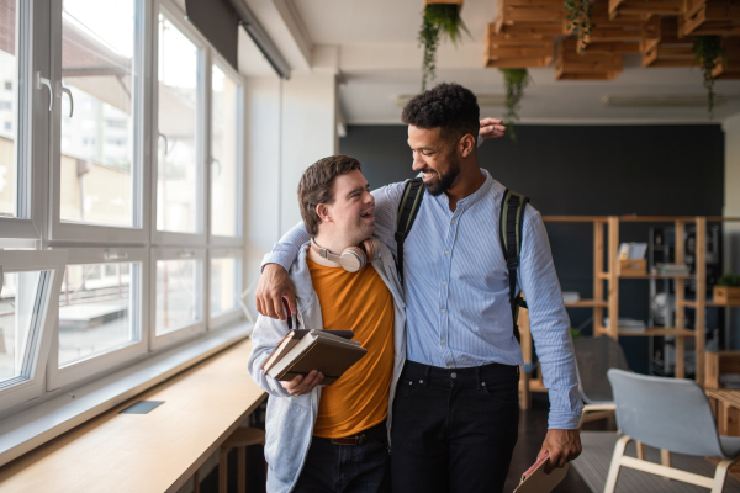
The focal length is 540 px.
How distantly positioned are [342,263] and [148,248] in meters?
1.89

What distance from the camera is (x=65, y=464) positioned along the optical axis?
1.72 metres

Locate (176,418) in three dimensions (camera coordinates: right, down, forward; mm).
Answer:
(-790, 704, 2189)

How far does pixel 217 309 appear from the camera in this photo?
4688mm

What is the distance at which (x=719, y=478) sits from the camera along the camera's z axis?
2.57 meters

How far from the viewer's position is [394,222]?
1.78 m

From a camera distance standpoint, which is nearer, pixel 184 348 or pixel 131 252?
pixel 131 252

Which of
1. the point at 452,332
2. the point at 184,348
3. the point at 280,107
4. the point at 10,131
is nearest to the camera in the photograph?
the point at 452,332

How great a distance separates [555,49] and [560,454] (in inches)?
169

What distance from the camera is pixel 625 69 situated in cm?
512

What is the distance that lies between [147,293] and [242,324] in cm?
178

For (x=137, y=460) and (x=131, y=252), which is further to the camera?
(x=131, y=252)

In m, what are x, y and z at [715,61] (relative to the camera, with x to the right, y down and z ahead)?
(2.99, -1.61, 4.63)

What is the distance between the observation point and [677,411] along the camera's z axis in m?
2.69

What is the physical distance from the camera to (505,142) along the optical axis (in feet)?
23.9

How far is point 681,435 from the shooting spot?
8.91ft

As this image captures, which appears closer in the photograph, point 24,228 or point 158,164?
point 24,228

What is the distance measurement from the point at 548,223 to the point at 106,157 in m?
5.87

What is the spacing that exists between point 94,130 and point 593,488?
363 centimetres

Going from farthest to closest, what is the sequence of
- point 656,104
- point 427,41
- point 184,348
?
point 656,104, point 427,41, point 184,348

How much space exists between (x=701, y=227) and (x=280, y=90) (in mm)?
4313

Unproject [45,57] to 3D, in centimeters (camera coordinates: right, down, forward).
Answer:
(-125, -73, 206)

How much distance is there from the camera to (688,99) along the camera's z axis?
598 centimetres
